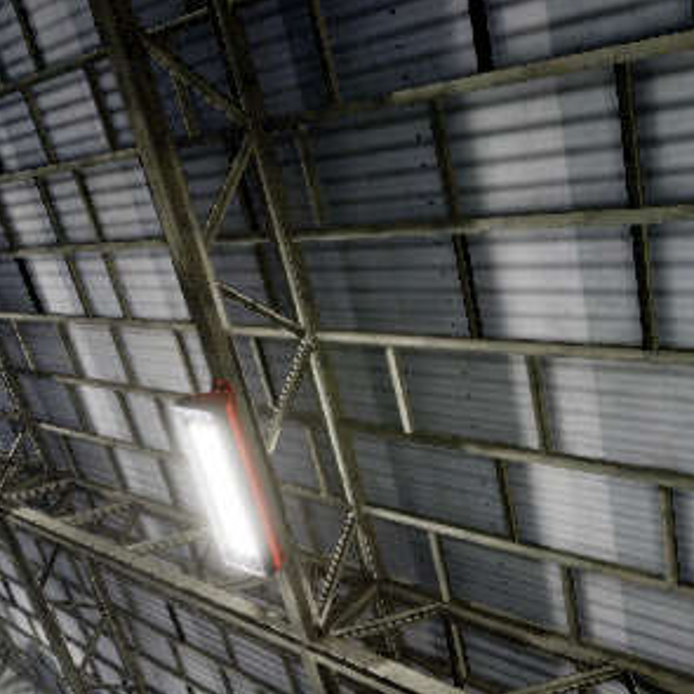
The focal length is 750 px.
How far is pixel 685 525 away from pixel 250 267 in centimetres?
464

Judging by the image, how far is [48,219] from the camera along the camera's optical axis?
1009 centimetres

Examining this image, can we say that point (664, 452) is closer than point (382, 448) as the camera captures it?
Yes

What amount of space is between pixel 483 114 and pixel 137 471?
8033mm

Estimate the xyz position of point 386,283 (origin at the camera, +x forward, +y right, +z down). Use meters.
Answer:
(6.38, 0.37, -0.52)

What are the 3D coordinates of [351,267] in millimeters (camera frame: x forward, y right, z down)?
(6603, 73, -682)

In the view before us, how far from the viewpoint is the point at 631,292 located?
15.9 ft

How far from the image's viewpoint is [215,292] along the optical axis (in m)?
6.35

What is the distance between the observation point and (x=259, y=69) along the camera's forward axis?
21.3 ft

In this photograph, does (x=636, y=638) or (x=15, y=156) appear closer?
(x=636, y=638)

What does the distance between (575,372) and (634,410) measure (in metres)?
0.50

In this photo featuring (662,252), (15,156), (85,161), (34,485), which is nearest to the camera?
(662,252)

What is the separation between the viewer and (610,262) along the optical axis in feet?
16.0

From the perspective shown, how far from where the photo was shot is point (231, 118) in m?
6.51

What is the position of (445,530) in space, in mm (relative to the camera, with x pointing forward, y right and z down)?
(6943, 950, 1732)

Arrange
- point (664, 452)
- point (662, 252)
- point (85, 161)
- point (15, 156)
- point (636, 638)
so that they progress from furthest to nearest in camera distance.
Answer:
point (15, 156) > point (85, 161) > point (636, 638) > point (664, 452) > point (662, 252)

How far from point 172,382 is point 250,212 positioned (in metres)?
3.13

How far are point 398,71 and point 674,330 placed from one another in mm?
2682

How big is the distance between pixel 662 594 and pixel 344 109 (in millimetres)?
4494

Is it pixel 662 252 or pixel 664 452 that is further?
pixel 664 452

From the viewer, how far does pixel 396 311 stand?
643 cm

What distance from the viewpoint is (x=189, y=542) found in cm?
1009

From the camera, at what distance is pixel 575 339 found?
5280 millimetres
